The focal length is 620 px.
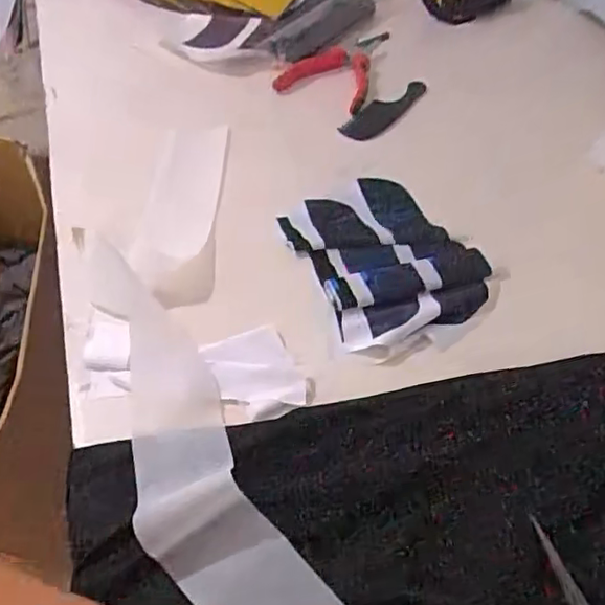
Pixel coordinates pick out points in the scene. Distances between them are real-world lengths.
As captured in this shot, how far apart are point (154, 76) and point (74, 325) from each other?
513 millimetres

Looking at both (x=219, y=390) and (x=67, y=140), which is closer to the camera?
(x=219, y=390)

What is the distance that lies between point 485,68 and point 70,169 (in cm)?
76.9

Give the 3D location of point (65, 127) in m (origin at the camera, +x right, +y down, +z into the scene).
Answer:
(-0.433, -0.321, 1.137)

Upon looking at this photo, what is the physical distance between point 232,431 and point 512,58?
0.849 meters

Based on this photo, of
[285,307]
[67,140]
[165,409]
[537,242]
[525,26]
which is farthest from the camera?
[67,140]

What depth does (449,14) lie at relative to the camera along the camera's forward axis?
1008 millimetres

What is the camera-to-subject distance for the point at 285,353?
1.607 ft

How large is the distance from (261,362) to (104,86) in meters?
0.703

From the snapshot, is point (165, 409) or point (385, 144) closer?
point (165, 409)

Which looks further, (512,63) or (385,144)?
(512,63)

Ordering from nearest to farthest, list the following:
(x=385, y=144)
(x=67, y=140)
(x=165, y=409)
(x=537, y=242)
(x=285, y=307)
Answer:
(x=165, y=409), (x=285, y=307), (x=537, y=242), (x=385, y=144), (x=67, y=140)

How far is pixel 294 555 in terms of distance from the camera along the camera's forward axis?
1.282 feet

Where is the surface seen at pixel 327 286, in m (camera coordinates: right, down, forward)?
(0.021, -0.014, 0.541)

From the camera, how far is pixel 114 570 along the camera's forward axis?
39.8 centimetres

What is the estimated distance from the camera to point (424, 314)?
52.2 centimetres

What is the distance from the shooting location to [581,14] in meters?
1.028

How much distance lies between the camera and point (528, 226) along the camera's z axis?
691 mm

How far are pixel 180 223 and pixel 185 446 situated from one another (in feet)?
2.767

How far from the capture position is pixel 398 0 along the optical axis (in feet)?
3.219

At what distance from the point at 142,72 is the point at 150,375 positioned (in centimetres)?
60.5

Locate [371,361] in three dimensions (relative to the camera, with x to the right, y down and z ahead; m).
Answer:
(0.054, 0.047, 0.491)

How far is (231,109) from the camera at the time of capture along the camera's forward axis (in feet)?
2.738
